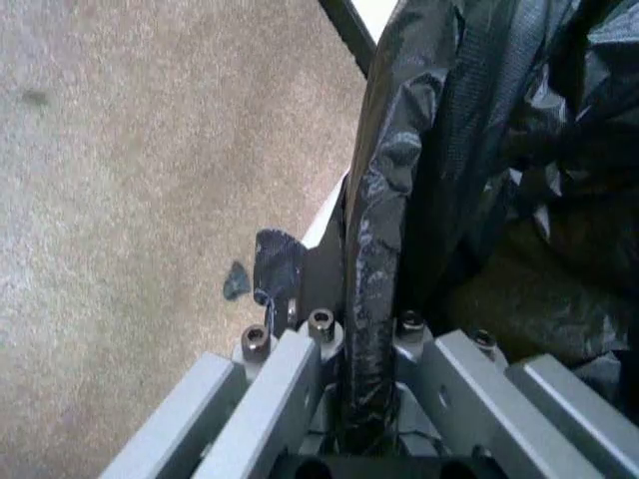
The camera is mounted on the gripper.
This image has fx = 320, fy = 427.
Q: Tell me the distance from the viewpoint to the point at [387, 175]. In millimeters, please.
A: Roughly 91 millimeters from the viewpoint.
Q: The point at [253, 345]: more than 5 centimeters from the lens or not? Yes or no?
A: Yes.
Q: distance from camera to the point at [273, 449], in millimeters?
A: The depth is 65 millimeters.
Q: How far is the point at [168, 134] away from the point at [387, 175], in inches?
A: roughly 14.9 inches
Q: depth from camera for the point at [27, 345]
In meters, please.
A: Roughly 0.342 meters.
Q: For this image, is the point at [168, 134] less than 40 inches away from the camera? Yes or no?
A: Yes.
